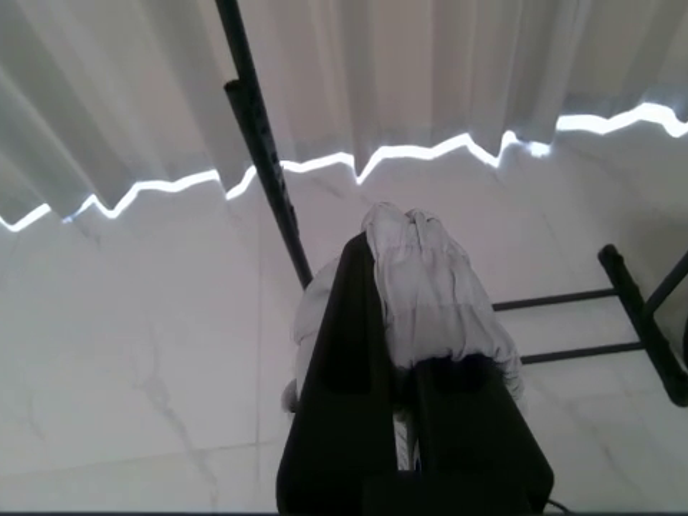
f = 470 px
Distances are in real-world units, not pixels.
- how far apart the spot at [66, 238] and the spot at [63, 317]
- 30 cm
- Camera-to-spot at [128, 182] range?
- 152 cm
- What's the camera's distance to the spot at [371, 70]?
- 127 cm
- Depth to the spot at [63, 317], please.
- 129 cm
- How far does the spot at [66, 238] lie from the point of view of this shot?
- 145 cm
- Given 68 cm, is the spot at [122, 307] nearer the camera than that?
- no
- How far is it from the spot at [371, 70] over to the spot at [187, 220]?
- 71 cm
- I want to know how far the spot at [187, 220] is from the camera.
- 144 cm
